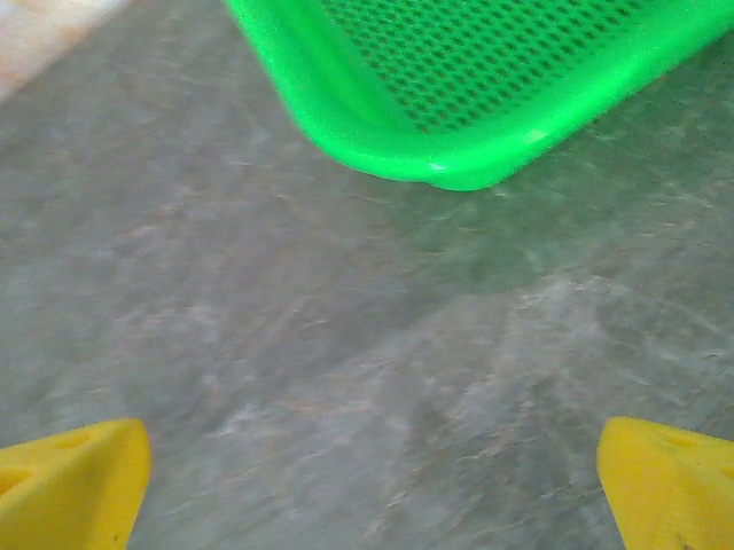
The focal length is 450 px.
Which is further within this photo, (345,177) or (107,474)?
(345,177)

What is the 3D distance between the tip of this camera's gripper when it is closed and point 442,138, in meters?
0.095

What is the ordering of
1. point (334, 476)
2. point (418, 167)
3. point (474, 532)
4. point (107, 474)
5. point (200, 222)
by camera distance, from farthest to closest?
point (200, 222)
point (334, 476)
point (474, 532)
point (418, 167)
point (107, 474)

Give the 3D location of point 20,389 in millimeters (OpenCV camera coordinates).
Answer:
(-241, 81, 304)

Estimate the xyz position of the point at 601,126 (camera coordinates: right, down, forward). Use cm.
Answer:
(11.7, -7.4, 22.7)

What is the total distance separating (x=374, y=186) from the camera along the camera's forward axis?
25.8 centimetres

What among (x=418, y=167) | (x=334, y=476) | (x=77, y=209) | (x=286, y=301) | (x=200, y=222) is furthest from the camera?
(x=77, y=209)

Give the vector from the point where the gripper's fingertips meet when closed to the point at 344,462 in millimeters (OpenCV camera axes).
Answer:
(-14, 60, 130)

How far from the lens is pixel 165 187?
310 mm

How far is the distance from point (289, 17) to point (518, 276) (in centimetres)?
16.2

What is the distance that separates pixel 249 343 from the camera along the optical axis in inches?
10.13

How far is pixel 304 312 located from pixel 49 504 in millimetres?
186

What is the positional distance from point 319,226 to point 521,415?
0.148 m

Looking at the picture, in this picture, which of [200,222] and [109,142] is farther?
[109,142]

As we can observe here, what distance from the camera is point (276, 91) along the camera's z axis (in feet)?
0.990

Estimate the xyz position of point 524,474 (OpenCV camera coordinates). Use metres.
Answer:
(0.068, 0.090, 0.197)

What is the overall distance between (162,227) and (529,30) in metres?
0.258

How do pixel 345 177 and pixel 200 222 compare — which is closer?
pixel 345 177

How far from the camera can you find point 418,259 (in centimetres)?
23.9

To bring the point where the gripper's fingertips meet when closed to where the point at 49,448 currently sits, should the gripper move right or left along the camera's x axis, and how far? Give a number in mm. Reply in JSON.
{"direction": "left", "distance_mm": 56}

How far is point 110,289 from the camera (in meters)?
0.302

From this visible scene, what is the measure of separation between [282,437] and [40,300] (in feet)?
0.720

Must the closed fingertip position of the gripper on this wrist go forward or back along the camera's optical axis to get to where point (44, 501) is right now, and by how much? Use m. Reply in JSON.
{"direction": "back", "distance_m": 0.028}

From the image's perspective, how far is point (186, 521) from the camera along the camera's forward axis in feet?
0.789

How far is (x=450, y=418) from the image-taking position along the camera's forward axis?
0.699ft

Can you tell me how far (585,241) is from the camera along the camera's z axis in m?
0.215
